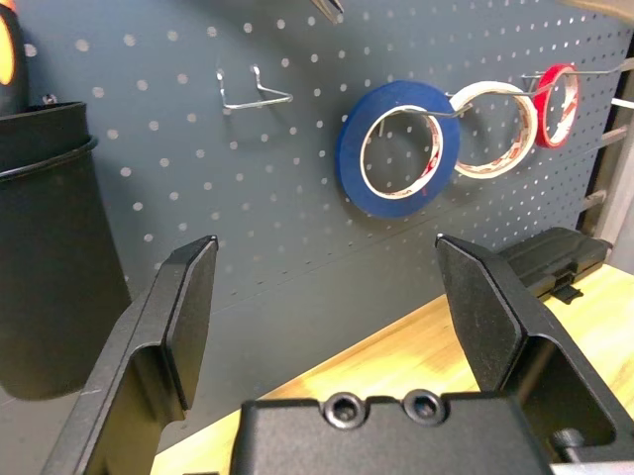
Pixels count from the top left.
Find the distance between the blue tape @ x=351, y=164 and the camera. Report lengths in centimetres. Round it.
It's 33 centimetres away.
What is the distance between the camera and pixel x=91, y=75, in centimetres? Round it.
22 centimetres from the camera.
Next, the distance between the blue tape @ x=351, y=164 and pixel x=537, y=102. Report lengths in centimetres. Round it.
Estimated: 26 centimetres.
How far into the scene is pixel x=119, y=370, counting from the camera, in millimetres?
It's roughly 72 millimetres from the lens.
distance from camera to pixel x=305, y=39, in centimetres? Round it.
It's 28 centimetres away.
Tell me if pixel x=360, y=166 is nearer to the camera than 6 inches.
no
